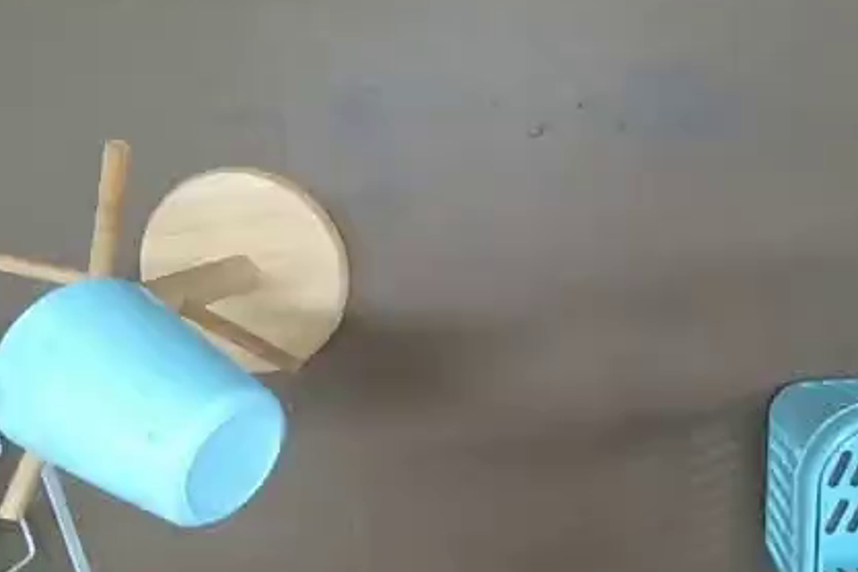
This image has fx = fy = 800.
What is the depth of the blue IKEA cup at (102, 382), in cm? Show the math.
Actual span ≈ 10.1 cm
Opposite edges: (18, 319), (252, 495)
Span in pixels = √((252 - 18)² + (495 - 319)²) = 293 px
Depth = focal length · actual span / span in pixels = 800 · 10.1 / 293 = 27.6 cm
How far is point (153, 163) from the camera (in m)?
0.566
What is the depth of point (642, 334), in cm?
60.8
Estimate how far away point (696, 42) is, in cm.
55.5
